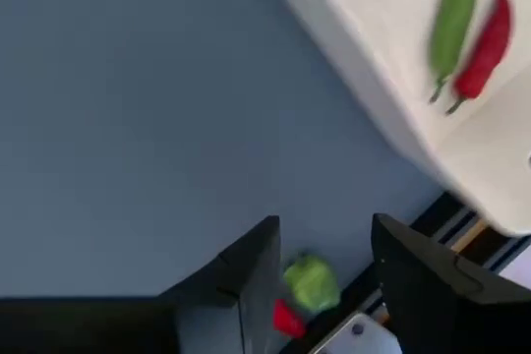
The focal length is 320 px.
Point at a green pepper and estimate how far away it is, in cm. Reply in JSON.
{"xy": [451, 34], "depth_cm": 16.7}
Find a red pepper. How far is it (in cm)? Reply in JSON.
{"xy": [487, 44], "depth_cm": 17.5}
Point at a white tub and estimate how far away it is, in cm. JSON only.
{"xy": [423, 109], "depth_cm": 18.9}
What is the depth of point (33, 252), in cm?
16.9
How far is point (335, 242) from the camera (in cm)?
21.2
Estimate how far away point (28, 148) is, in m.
0.151
